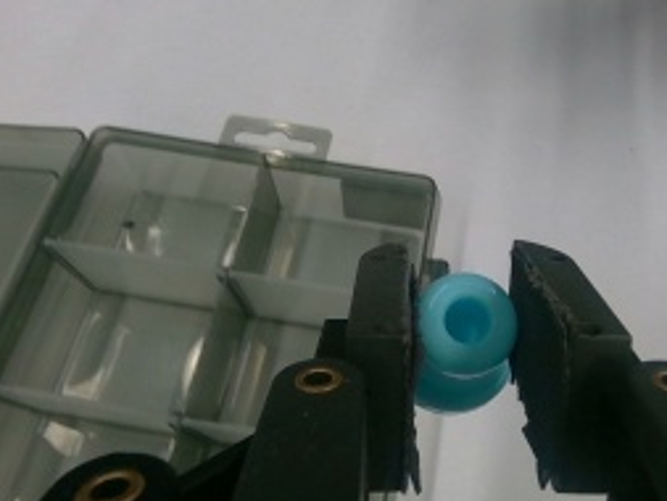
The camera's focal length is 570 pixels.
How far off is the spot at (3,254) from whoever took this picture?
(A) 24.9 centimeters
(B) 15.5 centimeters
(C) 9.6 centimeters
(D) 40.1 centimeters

A

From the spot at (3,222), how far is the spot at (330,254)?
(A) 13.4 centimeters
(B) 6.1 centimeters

A

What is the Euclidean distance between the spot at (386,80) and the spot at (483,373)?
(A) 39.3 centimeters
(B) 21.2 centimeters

B

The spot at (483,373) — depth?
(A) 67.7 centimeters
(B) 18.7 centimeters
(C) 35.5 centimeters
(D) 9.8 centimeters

D

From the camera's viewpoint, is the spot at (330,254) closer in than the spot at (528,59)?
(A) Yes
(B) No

A

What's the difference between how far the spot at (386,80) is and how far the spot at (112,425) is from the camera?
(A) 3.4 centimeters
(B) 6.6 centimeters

B

